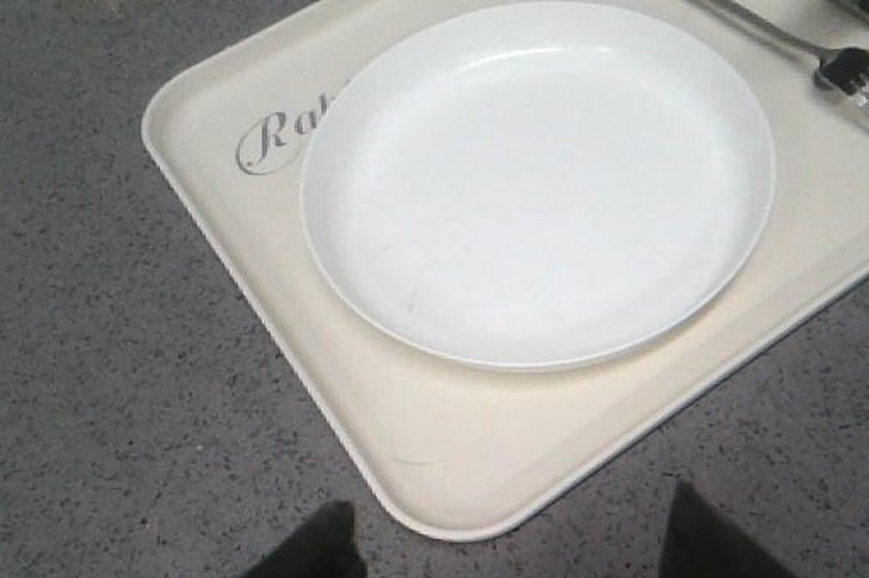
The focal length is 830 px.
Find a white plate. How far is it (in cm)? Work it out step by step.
Location: (538, 182)
Edge pixels: (303, 184), (772, 184)
Size in pixels = 772 − 303 = 469 px
Actual size ≈ 18.1 cm
Depth = focal length × actual size ÷ size in pixels = 830 × 18.1 ÷ 469 = 32.0 cm
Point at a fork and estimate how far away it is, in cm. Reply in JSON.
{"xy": [854, 72], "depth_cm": 34.0}
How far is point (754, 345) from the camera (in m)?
0.29
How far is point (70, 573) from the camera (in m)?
0.28
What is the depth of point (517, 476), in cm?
28.2
